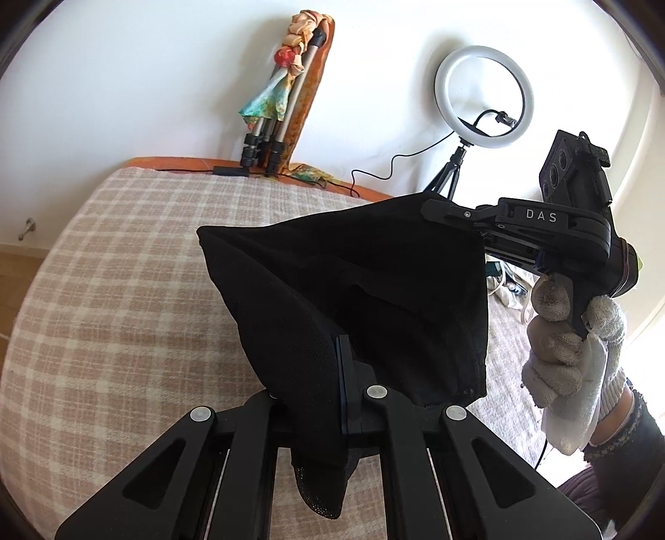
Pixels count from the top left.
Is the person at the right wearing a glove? Yes, a grey glove.
Distance of the point at x=338, y=172 relative to the pink-and-cream checked blanket at x=125, y=312? 49.5 centimeters
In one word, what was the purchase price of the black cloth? Indeterminable.
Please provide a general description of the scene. A black cloth is held above a surface covered with a beige checked fabric, with the dark jaws of a gripper in the foreground and a gloved hand holding another black device at the right. Behind them, a ring light on a tripod and a folded stand draped with colourful fabric are placed near a white wall.
